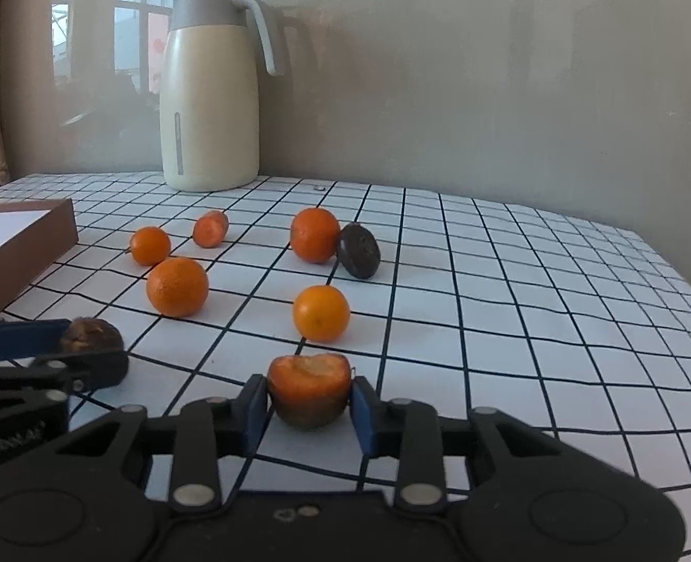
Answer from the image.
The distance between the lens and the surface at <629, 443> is 15.8 centimeters.
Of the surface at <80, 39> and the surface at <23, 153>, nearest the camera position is the surface at <80, 39>.
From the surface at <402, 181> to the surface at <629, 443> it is 45.7 centimeters.
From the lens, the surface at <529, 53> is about 42.5 centimeters away.
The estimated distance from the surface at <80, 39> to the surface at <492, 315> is 79.7 centimeters.
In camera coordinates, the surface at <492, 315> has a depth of 26.3 centimeters.
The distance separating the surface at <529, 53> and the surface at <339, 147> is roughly 31.4 centimeters.
